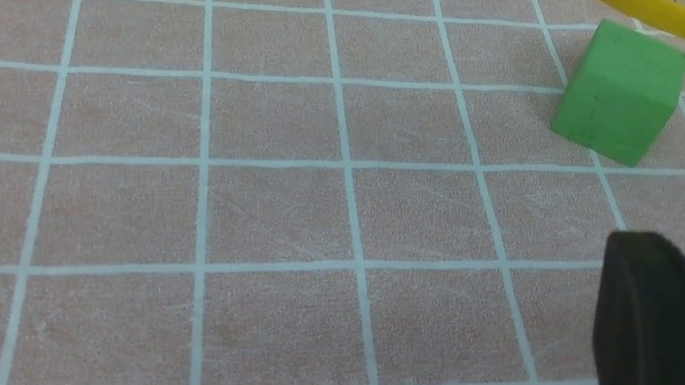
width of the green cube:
39 millimeters.
